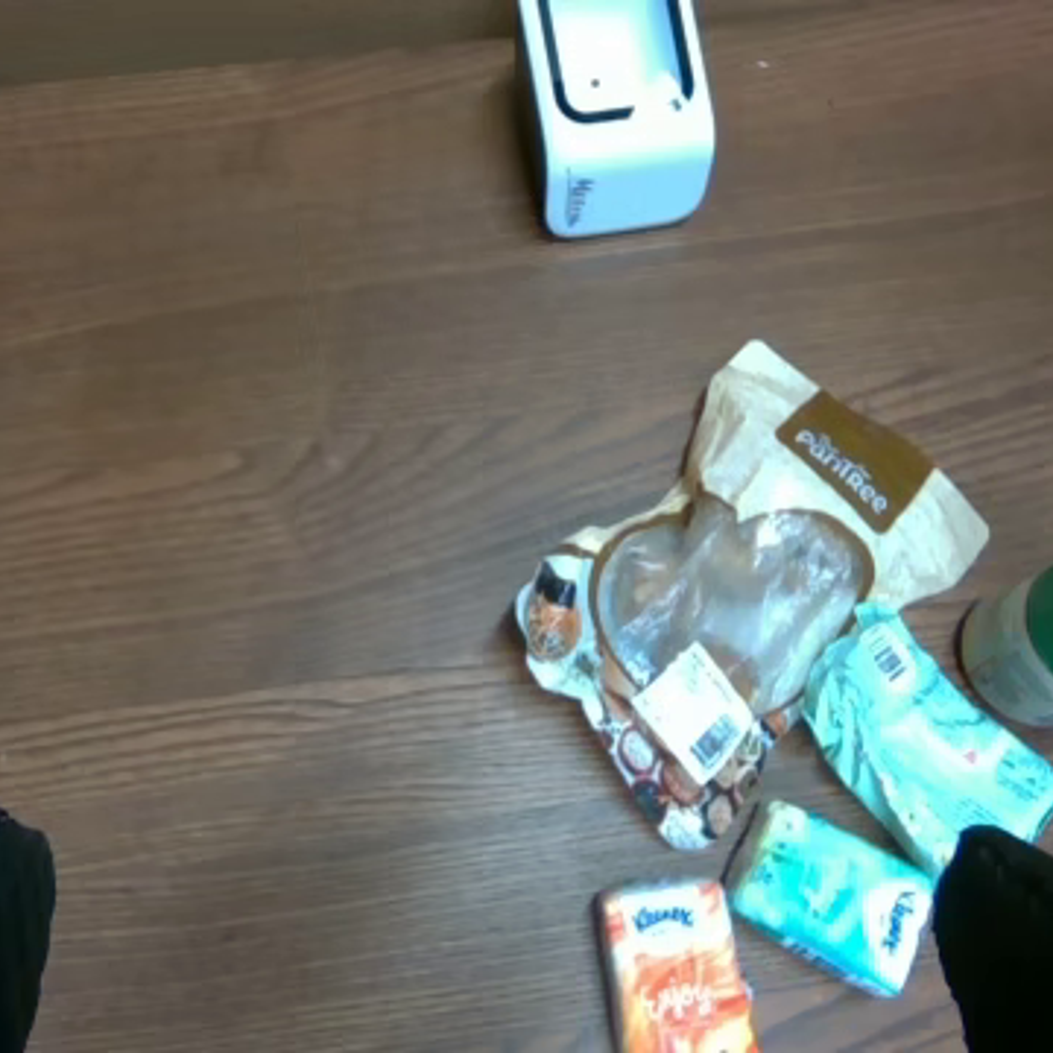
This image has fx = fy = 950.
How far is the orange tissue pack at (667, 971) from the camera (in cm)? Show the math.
Actual size ≈ 5.6 cm
Edges: (606, 980), (739, 962)
Size in pixels = √((739 − 606)² + (980 − 962)²) = 134 px
Distance from the camera = focal length × actual size / size in pixels = 950 × 5.6 / 134 = 39.7 cm
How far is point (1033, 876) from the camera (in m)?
0.081
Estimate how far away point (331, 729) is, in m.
0.435
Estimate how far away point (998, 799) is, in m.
0.404
